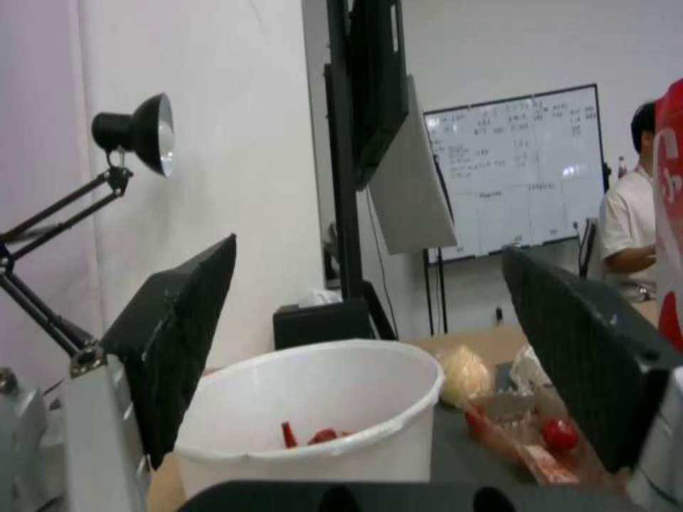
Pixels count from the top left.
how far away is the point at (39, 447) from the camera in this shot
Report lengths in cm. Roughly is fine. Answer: 7 cm
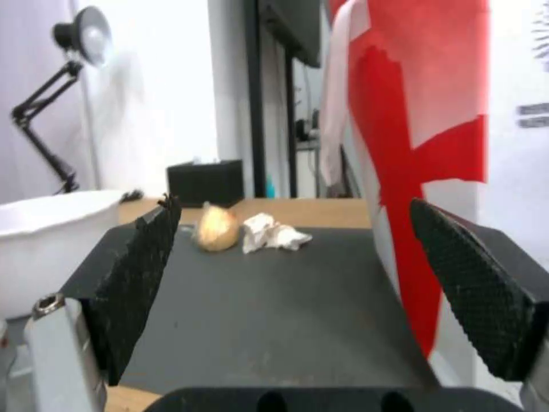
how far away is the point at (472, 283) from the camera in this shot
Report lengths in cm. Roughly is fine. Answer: 9 cm
